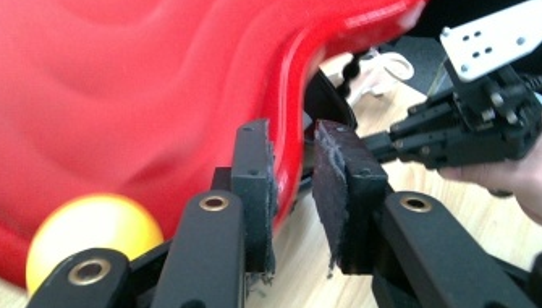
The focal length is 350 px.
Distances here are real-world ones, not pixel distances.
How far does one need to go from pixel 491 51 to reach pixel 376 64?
0.952 feet

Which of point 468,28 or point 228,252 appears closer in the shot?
point 228,252

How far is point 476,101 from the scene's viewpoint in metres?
0.237

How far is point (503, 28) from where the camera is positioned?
22.3 centimetres

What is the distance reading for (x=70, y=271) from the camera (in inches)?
2.23

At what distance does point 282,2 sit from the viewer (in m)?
0.175

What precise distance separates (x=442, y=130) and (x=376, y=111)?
283 millimetres

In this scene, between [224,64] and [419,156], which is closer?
[224,64]

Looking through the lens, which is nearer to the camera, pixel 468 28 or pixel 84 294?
pixel 84 294

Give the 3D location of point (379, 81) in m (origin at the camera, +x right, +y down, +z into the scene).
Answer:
(0.157, -0.105, 0.514)

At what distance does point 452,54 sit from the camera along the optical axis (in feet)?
0.767

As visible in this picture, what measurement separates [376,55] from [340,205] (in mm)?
478

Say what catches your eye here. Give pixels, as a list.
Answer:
- yellow ball (94, 234)

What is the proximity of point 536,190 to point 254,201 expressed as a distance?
27.0 cm

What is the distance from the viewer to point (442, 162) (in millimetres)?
271

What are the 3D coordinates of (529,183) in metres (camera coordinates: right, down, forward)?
(0.189, 0.022, 0.263)

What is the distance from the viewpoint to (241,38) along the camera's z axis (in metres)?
0.163

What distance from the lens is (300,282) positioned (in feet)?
1.374
